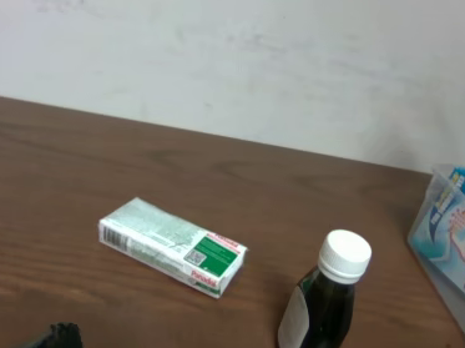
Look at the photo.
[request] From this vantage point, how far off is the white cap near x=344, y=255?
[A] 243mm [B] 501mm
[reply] A
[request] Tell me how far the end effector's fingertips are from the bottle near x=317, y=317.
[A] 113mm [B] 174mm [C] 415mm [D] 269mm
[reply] B
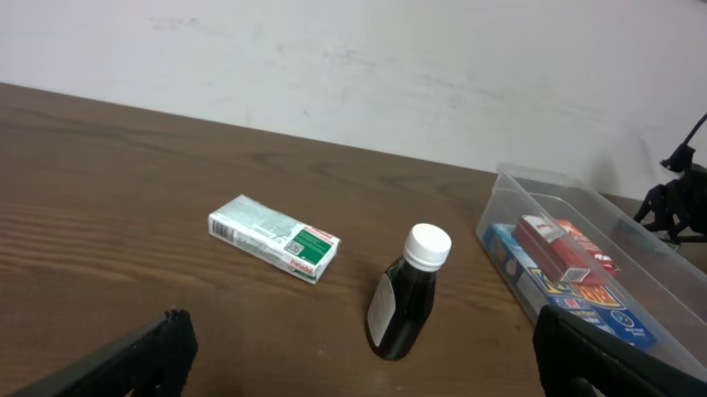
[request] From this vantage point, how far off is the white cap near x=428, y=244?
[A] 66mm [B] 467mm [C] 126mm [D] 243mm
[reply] D
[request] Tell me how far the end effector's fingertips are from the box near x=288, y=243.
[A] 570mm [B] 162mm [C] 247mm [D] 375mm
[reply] C
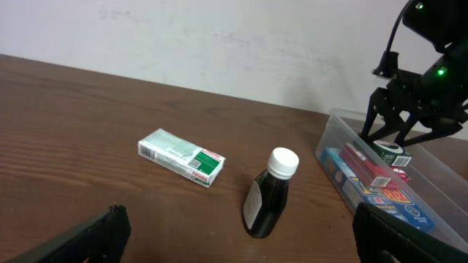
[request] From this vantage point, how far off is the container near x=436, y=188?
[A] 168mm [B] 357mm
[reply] B
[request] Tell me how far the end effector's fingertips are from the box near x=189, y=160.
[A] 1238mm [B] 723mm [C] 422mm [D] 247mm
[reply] D
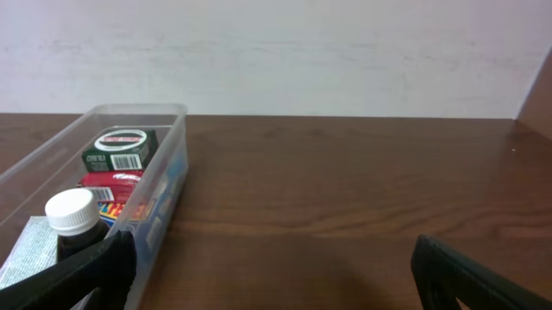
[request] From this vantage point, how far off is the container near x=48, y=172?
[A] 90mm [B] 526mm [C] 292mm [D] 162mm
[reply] C
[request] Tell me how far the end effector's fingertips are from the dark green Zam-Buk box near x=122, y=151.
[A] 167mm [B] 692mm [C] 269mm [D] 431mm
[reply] C
